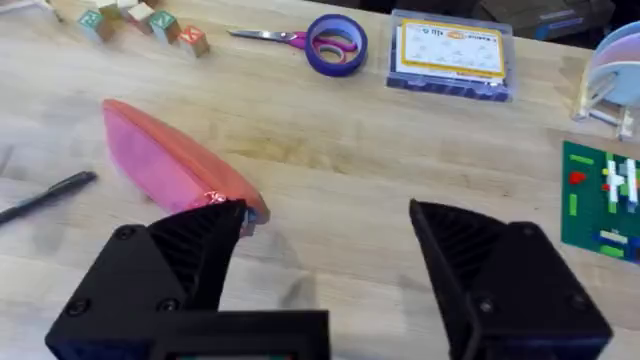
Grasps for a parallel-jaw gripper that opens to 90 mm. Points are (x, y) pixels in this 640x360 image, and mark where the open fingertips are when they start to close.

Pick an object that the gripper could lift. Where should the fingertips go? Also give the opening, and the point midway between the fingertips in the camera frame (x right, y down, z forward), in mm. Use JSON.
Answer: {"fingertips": [[179, 59], [208, 32]], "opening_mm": 68, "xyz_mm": [-204, -203, 573]}

